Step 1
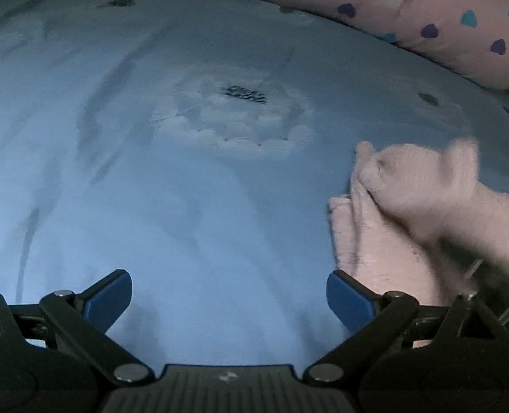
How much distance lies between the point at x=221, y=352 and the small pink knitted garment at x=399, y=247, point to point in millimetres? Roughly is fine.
129 mm
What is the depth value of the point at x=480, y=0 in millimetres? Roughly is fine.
484 mm
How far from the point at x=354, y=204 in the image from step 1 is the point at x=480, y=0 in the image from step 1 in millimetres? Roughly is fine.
657 mm
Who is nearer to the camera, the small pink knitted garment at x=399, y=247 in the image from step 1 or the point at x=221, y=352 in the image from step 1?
The point at x=221, y=352 in the image from step 1
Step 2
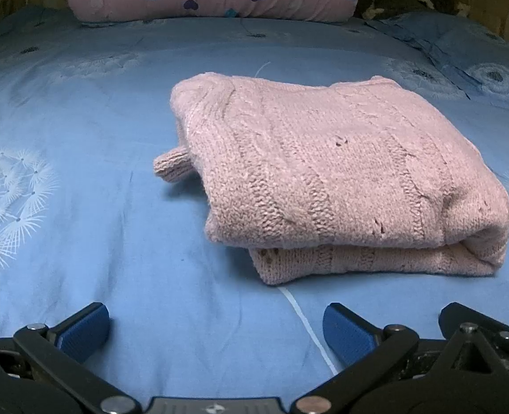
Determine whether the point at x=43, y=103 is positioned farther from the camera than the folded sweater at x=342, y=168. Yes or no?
Yes
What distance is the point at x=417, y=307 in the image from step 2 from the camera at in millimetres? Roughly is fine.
160 mm
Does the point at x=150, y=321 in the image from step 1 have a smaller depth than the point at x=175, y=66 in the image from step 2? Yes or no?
Yes
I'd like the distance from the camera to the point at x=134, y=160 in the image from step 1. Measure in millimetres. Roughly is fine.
256 mm
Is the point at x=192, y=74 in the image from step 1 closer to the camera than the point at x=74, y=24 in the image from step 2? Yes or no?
Yes
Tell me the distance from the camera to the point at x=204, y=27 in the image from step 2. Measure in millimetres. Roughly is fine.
745 mm
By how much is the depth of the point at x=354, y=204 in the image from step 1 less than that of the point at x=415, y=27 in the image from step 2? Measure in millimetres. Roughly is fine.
589 mm
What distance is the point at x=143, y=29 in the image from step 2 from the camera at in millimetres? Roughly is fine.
747 mm
